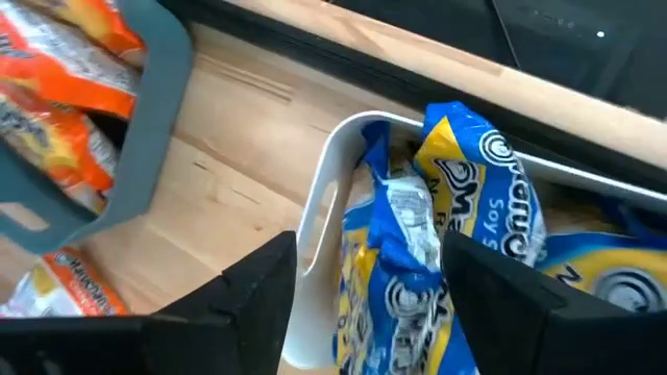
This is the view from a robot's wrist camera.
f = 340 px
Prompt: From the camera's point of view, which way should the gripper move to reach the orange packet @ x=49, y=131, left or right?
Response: Left

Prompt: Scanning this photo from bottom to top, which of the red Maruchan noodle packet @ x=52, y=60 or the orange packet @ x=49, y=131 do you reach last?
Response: The red Maruchan noodle packet

